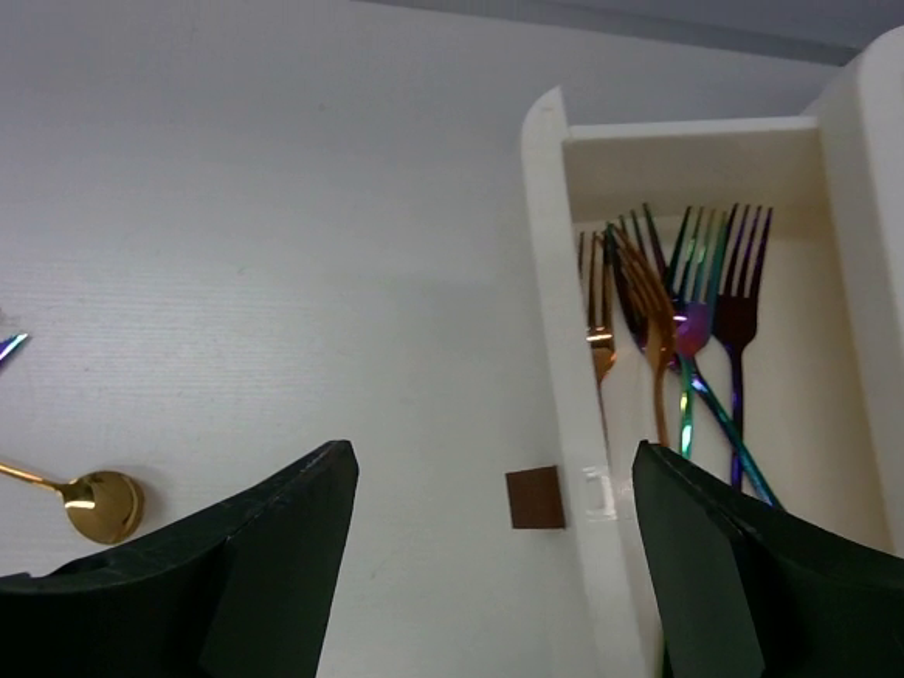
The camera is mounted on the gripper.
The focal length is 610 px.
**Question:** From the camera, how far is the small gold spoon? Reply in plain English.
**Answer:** Estimated at 33.9 centimetres.

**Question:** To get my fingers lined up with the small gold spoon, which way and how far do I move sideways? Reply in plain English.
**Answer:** For the small gold spoon: 21.7 centimetres to the left.

